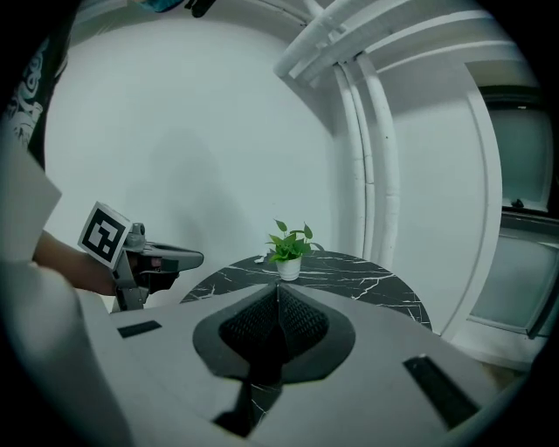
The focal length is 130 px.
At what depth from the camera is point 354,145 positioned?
2.186 feet

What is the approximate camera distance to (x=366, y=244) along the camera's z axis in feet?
2.381

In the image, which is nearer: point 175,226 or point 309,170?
point 175,226

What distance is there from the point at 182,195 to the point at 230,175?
0.246 metres

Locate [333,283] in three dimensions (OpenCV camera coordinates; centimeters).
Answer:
(19.6, 22.6, 43.6)

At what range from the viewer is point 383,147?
1.722 feet

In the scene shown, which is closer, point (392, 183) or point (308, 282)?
point (308, 282)

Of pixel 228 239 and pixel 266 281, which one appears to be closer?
pixel 266 281

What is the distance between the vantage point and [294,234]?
533mm

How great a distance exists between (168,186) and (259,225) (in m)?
0.498

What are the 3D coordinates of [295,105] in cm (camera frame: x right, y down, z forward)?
(11.9, -85.2, 78.0)

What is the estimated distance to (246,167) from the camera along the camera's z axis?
2.182 feet

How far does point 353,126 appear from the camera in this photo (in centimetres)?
63.7

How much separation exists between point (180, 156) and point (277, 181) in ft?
1.724

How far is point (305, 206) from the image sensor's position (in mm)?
888

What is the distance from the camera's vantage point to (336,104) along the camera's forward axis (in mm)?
856

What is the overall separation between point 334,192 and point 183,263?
3.608 feet

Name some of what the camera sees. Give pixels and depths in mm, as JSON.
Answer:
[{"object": "small potted plant", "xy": [288, 253], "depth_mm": 464}, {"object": "table", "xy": [367, 279], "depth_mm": 417}]
